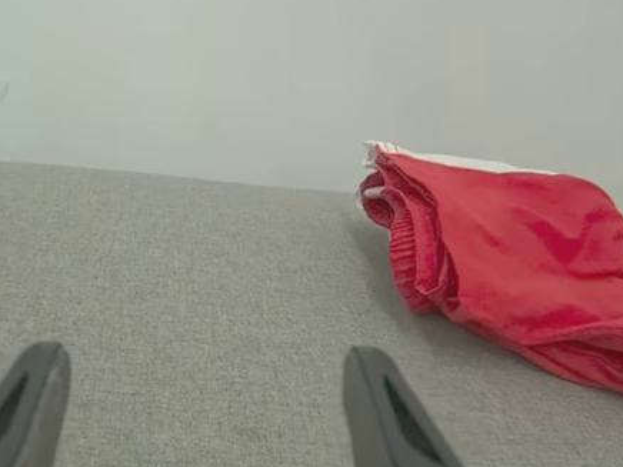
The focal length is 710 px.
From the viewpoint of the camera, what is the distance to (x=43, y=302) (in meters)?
0.276

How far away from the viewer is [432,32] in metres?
0.622

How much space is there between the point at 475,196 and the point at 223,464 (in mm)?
204

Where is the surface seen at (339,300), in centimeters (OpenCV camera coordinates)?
(1.2, 3.2, 33.4)

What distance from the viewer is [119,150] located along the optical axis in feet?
2.040

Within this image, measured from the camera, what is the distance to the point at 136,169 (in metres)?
0.631

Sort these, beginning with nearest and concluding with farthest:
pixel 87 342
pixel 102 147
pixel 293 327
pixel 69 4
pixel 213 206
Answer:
pixel 87 342, pixel 293 327, pixel 213 206, pixel 69 4, pixel 102 147

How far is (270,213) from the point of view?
1.361ft

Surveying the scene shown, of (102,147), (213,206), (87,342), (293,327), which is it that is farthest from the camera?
(102,147)

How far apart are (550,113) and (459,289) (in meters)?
0.440

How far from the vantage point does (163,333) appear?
27.7 cm

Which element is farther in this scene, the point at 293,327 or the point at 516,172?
the point at 516,172

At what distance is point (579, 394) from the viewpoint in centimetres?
31.2

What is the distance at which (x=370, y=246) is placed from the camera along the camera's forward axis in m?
0.399

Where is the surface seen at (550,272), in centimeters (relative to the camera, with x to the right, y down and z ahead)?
(11.7, 2.0, 36.5)

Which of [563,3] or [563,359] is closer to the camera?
[563,359]

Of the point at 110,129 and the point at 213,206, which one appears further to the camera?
the point at 110,129

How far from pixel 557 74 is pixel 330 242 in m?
0.370

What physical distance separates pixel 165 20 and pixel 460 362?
398 mm

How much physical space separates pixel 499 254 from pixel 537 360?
49 millimetres

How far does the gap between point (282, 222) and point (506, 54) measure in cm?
33.6

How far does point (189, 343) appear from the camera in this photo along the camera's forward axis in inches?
10.81

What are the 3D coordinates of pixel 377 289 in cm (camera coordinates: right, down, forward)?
(3.2, 2.8, 35.3)
